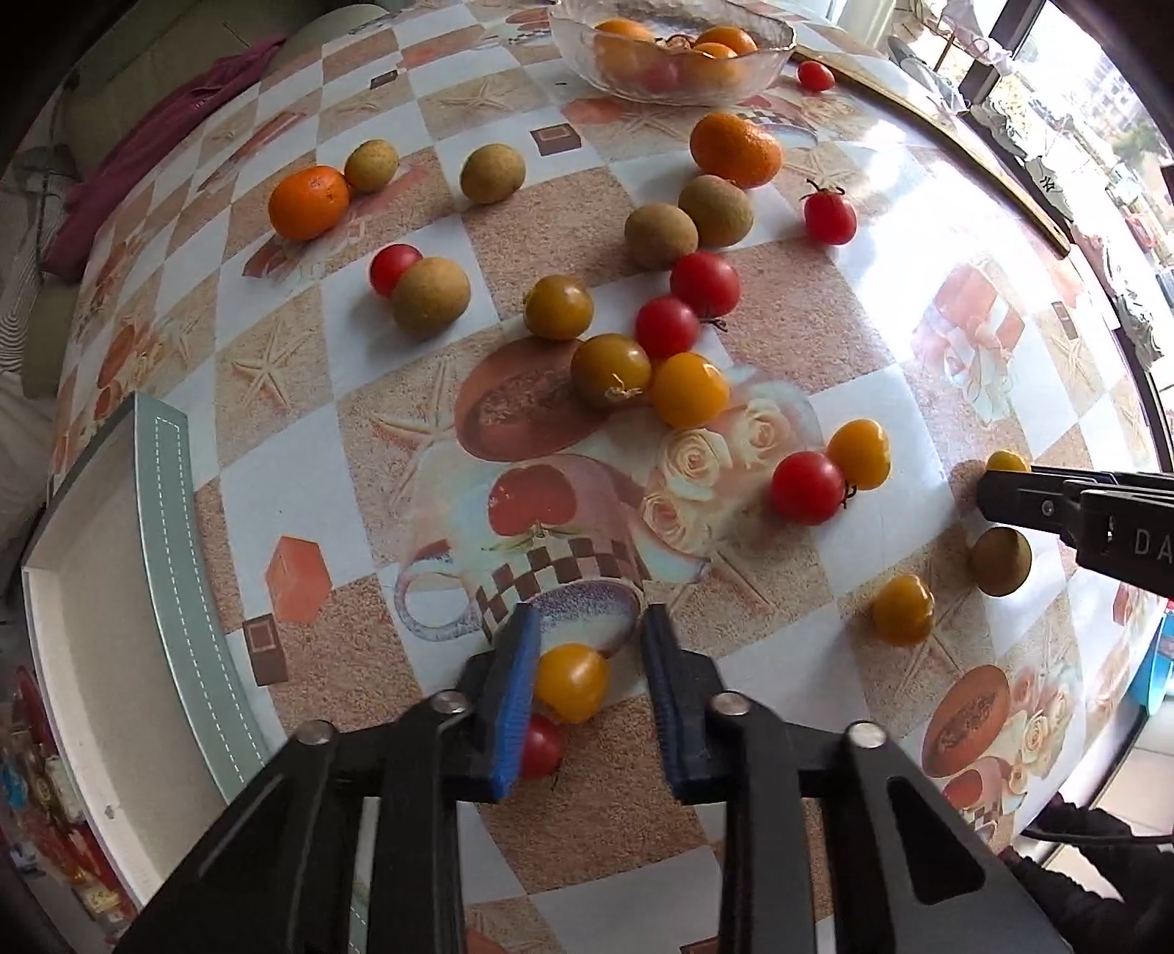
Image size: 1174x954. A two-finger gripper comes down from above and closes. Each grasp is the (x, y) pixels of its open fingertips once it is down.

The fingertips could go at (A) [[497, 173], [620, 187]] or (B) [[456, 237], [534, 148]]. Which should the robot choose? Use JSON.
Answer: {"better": "B", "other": "finger_hits_object"}

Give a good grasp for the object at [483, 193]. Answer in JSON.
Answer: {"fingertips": [[437, 205], [555, 172]]}

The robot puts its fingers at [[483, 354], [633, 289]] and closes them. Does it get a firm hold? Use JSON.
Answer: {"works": true}

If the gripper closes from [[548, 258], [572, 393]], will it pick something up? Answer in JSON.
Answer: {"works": false, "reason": "blocked"}

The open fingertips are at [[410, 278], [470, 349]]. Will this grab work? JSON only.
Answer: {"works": true}

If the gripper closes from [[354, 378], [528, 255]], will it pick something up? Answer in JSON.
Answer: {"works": true}

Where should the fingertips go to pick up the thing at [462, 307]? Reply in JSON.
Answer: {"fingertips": [[365, 373], [512, 255]]}

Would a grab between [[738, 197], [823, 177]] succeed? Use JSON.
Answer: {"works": false, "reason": "misses"}

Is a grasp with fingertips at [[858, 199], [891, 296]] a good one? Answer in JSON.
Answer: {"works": false, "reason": "misses"}

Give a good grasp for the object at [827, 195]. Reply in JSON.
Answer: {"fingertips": [[777, 199], [870, 258]]}

